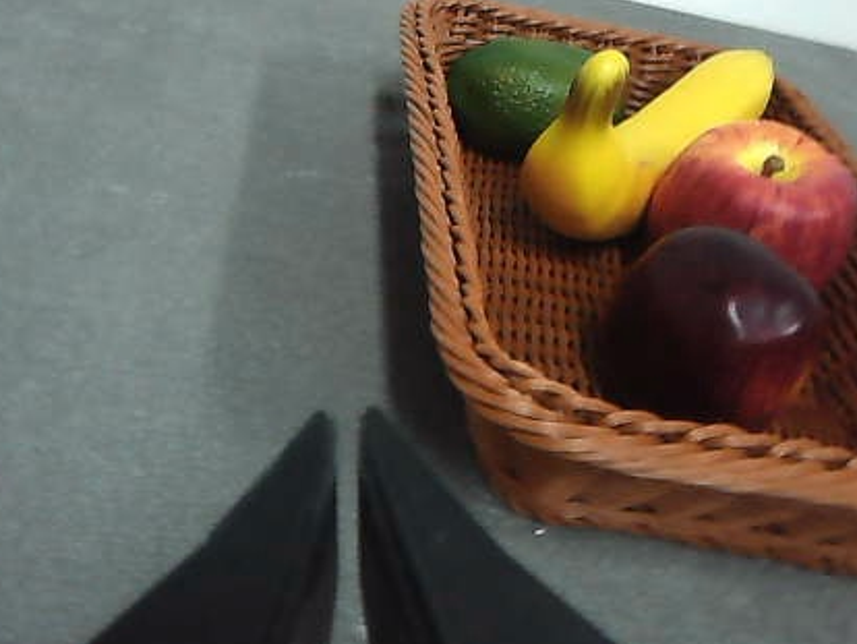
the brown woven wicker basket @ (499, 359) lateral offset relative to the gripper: right: 36 mm
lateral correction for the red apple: right
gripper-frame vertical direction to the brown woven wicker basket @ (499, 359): down
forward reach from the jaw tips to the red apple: 204 mm
